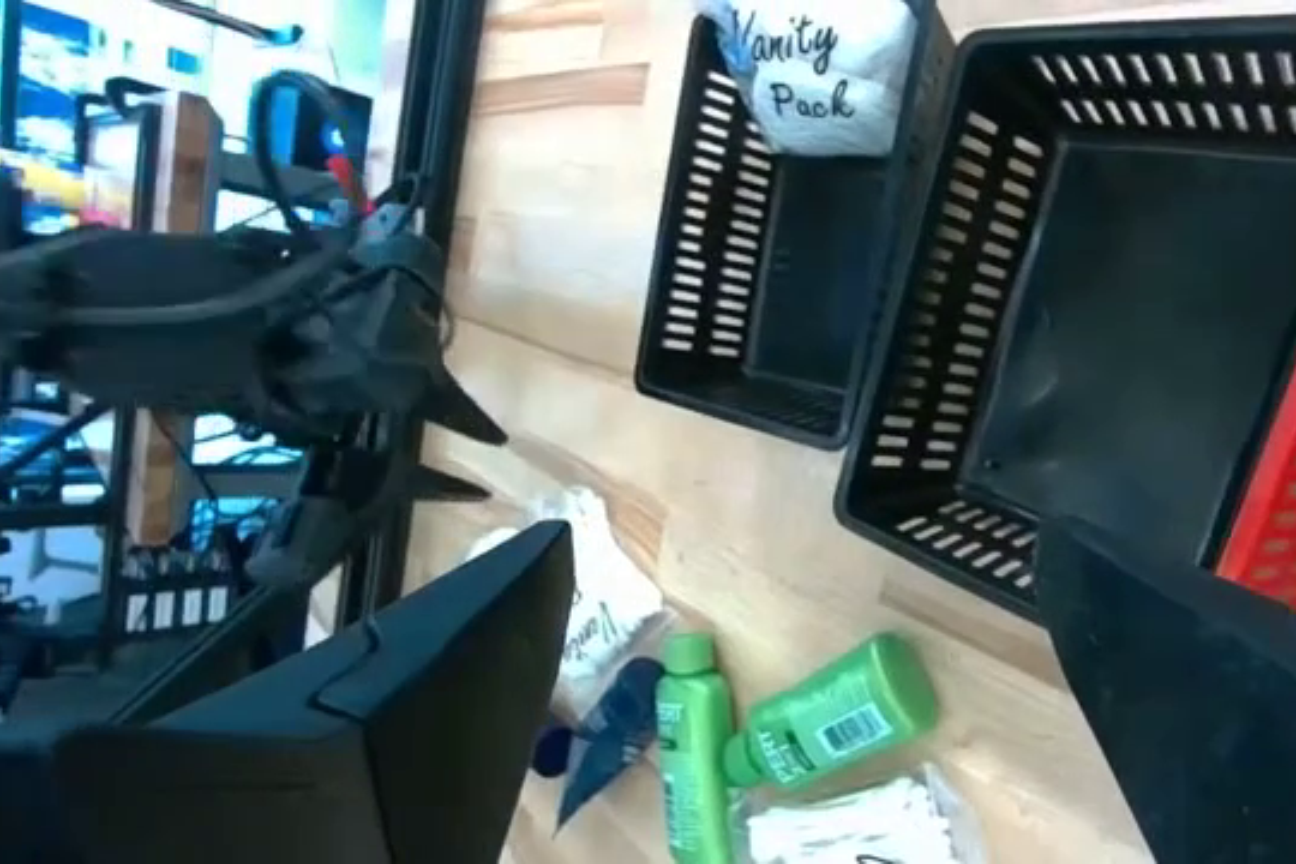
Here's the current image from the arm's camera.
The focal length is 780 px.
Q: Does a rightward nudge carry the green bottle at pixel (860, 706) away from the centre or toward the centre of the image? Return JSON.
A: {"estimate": "away from the centre"}
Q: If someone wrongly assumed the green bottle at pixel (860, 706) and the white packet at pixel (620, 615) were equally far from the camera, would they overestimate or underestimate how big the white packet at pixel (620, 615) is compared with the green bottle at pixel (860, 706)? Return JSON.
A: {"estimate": "underestimate"}
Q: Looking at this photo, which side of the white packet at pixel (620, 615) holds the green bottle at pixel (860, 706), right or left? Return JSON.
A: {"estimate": "right"}
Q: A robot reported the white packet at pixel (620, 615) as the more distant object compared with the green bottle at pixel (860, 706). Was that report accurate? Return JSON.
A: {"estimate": "yes"}
